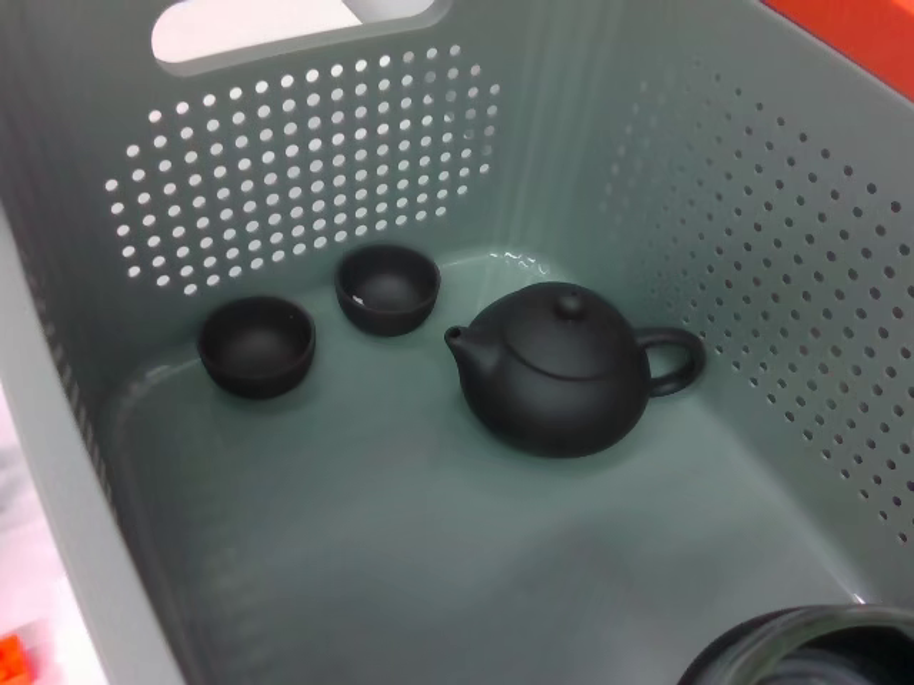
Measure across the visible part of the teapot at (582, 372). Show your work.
True size ≈ 7.4 cm
Edge pixels: (531, 286), (621, 436)
Size in pixels = √((621 − 531)² + (436 − 286)²) = 175 px
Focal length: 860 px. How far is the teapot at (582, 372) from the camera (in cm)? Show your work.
Depth = focal length × true size / size in pixels = 860 × 7.4 / 175 = 36.4 cm
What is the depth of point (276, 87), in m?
0.319
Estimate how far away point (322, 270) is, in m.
0.398
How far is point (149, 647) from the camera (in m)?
0.149
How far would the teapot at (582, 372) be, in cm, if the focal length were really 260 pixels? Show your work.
Depth = focal length × true size / size in pixels = 260 × 7.4 / 175 = 11.0 cm
